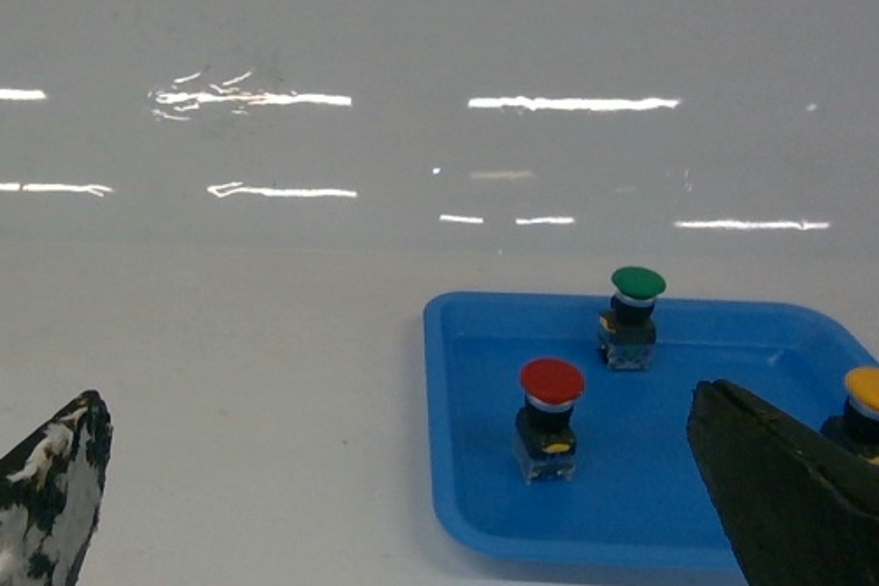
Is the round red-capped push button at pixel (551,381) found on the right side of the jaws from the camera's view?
yes
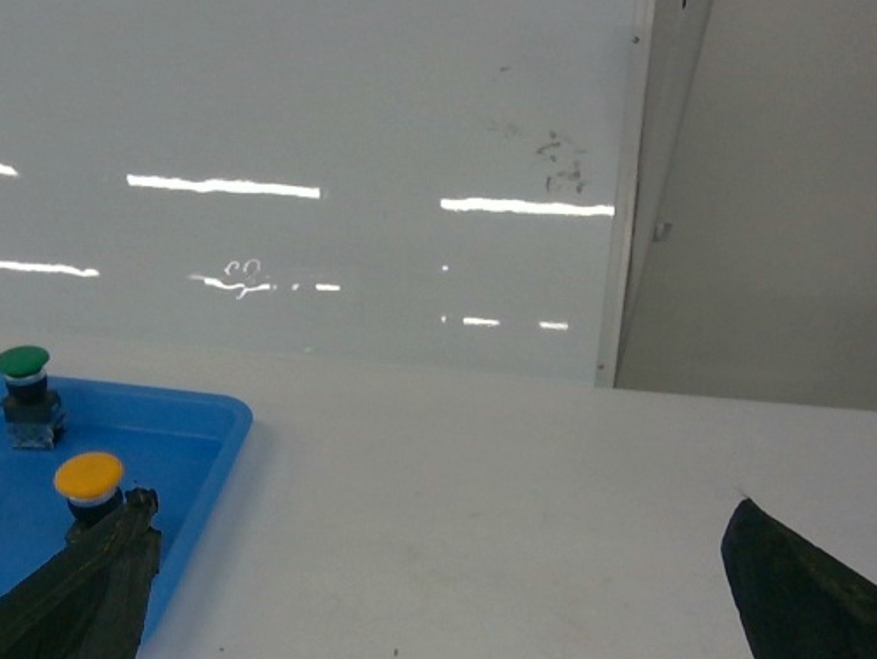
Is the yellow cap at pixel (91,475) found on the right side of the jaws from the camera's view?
no
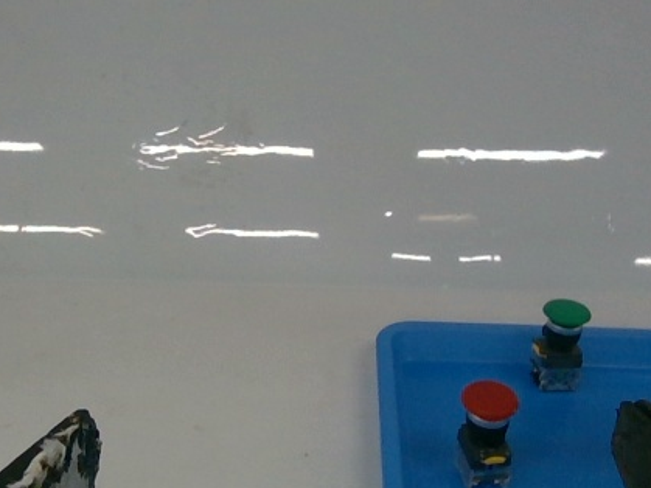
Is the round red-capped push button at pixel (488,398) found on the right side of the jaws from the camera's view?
yes
